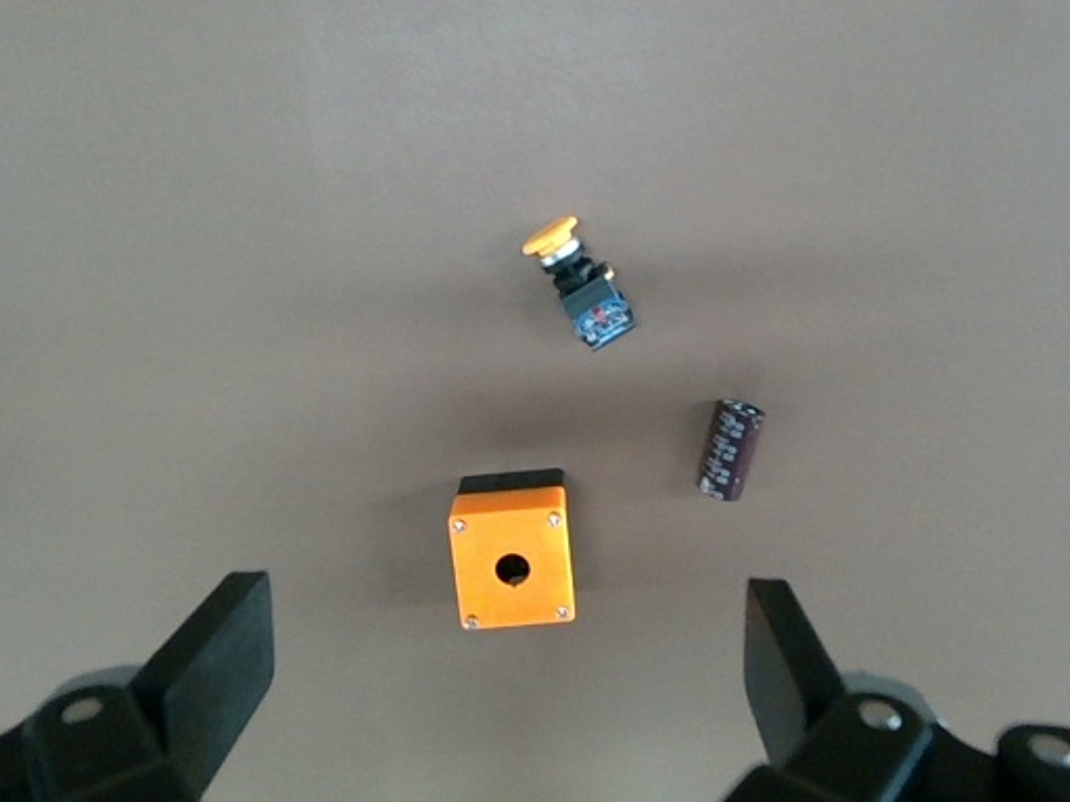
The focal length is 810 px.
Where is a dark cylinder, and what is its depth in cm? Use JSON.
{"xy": [734, 431], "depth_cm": 52.1}
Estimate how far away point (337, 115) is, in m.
0.503
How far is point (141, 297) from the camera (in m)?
0.523
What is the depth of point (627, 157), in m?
0.510
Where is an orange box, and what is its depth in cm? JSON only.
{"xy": [510, 519], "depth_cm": 49.2}
